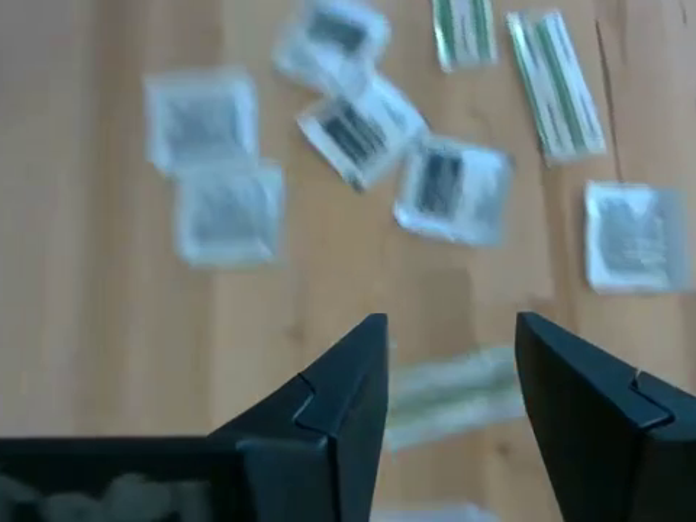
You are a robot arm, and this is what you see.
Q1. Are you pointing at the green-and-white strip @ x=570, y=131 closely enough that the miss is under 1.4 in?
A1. Nope.

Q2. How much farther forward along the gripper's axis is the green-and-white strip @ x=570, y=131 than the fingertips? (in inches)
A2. 7.0

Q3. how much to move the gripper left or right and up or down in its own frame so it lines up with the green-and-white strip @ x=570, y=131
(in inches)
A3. 2.9 right, 1.1 up

